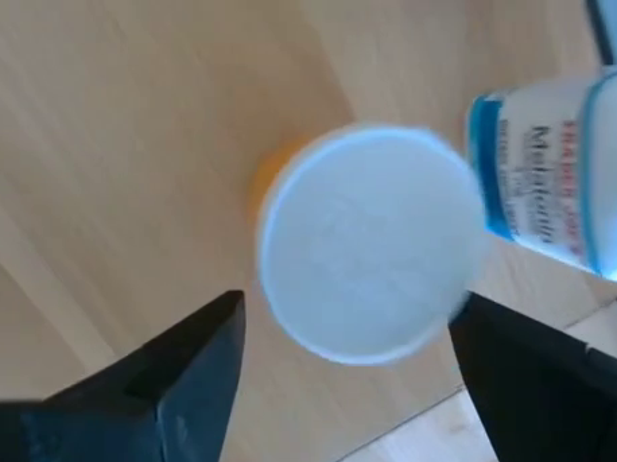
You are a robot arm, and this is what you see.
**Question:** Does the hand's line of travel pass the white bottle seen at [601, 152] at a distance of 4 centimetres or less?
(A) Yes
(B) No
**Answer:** (B) No

